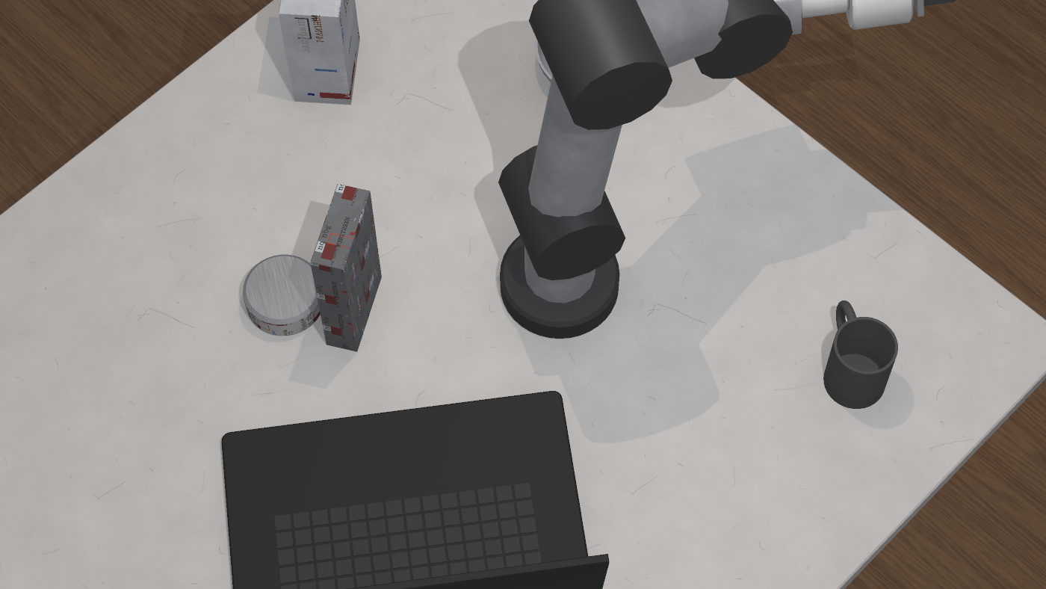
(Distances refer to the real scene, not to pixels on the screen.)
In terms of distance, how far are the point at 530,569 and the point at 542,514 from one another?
0.846 ft

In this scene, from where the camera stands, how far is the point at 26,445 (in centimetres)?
215.2

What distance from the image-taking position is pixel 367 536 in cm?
208.9

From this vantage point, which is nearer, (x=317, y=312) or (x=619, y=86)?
(x=619, y=86)

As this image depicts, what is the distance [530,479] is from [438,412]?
0.124 m

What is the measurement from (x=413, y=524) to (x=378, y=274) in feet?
0.948

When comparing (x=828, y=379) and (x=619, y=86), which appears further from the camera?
(x=828, y=379)

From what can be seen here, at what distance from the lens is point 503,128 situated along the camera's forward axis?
7.658 feet

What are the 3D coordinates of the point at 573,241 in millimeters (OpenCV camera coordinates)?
(50, -53, 2040)

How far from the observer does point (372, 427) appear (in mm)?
2147

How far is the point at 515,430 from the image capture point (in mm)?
2145

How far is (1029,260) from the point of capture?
330.3 centimetres

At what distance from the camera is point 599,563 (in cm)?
184.8

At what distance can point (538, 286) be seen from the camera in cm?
217.4

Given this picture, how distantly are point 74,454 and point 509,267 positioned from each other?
0.500 m

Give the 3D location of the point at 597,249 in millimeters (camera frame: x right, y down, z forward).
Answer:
(75, -46, 2073)
